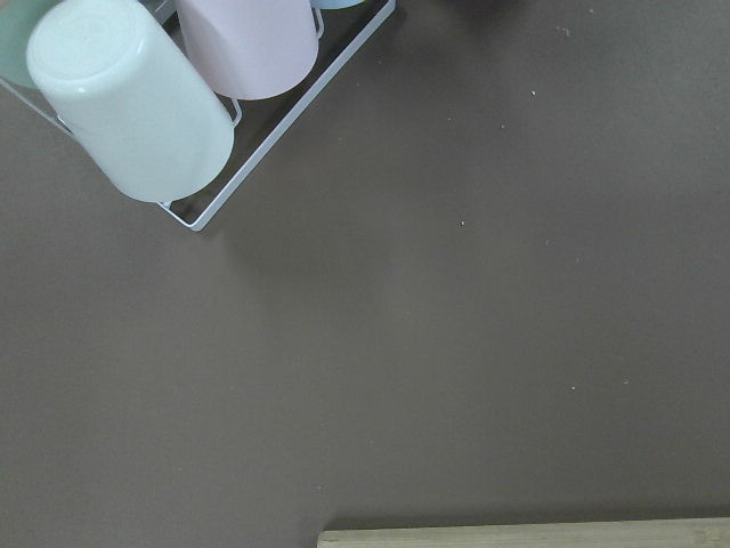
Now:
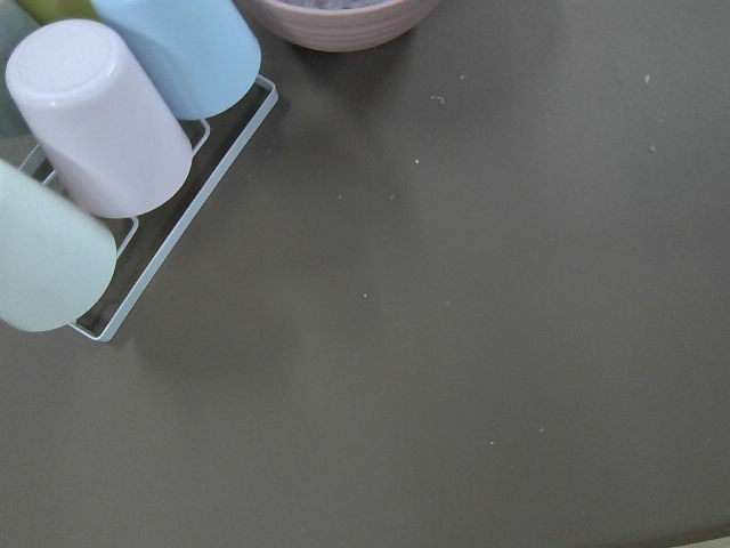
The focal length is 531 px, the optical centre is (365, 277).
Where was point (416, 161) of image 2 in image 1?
[533, 93]
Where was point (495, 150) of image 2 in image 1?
[616, 92]
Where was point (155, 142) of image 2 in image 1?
[296, 18]
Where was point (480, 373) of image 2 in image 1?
[569, 317]
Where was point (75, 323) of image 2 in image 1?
[169, 207]
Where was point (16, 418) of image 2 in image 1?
[100, 293]
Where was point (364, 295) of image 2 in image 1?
[461, 222]
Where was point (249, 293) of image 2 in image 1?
[344, 204]
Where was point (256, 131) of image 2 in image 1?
[369, 39]
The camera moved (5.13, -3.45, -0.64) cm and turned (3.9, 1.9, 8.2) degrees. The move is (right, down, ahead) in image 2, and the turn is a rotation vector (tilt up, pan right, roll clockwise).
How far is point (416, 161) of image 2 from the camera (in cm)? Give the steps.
Match in image 1: (533, 93)
Lens distortion: small
Corrected for the turn = (533, 93) rotated by (-3.9, -1.9, -8.2) degrees = (486, 114)
Shift in x = 486 − 416 = 70 px
Pixels from centre = 486 − 365 = 121 px
Depth = (focal length × move right − pixels from centre × move ahead) ÷ shift = (531 × 5.13 − 121 × (-0.64)) ÷ 70 = (2724.03 − (-77.44)) ÷ 70 = 2801.47 ÷ 70 = 40.0 cm
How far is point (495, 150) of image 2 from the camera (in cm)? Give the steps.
Match in image 1: (616, 92)
Lens distortion: small
Corrected for the turn = (616, 92) rotated by (-3.9, -1.9, -8.2) degrees = (564, 103)
Shift in x = 564 − 495 = 69 px
Pixels from centre = 564 − 365 = 199 px
Depth = (focal length × move right − pixels from centre × move ahead) ÷ shift = (531 × 5.13 − 199 × (-0.64)) ÷ 69 = (2724.03 − (-127.36)) ÷ 69 = 2851.39 ÷ 69 = 41.3 cm
